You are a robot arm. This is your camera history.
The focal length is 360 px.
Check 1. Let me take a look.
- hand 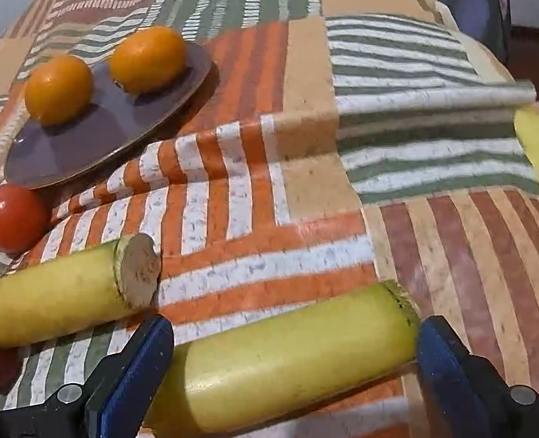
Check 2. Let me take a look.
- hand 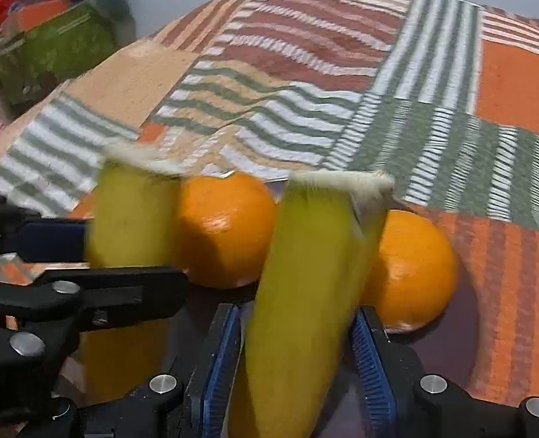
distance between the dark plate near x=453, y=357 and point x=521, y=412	9.4 cm
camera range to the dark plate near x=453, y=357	14.4 cm
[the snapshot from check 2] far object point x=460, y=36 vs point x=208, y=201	point x=460, y=36
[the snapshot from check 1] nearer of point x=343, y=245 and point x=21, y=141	point x=343, y=245
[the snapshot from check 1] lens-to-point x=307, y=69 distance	24.9 cm
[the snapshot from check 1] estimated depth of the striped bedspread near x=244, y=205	18.6 cm
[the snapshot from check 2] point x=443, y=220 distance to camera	22.7 cm
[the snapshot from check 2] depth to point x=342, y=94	33.2 cm
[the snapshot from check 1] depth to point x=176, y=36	25.0 cm
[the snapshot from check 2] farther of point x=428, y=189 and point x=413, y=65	point x=413, y=65
